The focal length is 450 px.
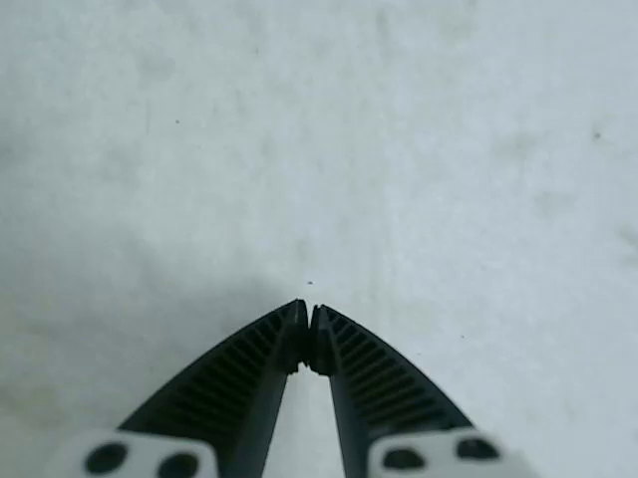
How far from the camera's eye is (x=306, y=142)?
0.145m

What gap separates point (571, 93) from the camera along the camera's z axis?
0.167 metres

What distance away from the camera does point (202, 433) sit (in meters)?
0.081

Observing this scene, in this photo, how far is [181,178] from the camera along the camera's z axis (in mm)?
136

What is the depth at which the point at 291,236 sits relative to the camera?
14.2 cm

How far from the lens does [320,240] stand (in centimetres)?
14.3

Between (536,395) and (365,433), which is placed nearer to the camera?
(365,433)

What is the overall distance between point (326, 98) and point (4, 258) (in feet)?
0.345

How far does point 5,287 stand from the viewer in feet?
0.407

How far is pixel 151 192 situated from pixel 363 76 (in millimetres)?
78

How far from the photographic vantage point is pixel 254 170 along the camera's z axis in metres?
0.141

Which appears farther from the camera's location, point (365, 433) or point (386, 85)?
point (386, 85)

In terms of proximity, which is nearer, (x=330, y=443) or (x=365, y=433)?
(x=365, y=433)

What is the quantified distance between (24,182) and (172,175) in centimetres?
4.0

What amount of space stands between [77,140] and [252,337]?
78mm

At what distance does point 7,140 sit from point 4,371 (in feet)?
0.211

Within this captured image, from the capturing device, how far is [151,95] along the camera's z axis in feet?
0.446

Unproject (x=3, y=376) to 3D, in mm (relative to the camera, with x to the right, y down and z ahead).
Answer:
(-89, 38, 122)

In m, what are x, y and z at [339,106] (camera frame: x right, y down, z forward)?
(0.003, -0.044, 0.148)

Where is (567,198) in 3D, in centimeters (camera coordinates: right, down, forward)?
(8.6, -1.5, 16.3)

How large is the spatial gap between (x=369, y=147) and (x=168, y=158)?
63mm
